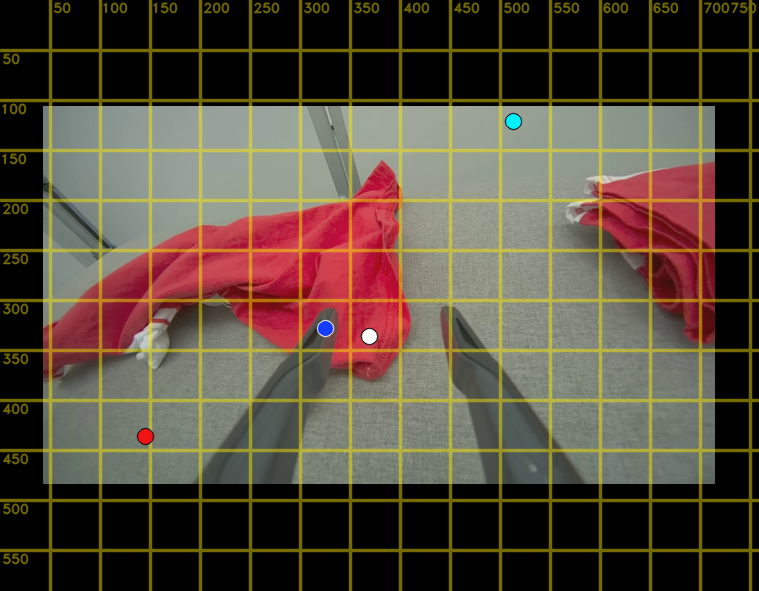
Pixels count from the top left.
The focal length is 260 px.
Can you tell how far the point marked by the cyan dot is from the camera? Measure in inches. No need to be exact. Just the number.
22
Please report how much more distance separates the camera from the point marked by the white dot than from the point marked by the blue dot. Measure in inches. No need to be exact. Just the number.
3
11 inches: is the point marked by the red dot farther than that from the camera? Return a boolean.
false
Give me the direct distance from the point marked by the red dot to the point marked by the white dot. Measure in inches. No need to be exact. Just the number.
7
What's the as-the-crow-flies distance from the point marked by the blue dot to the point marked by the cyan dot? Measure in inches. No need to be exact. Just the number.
27
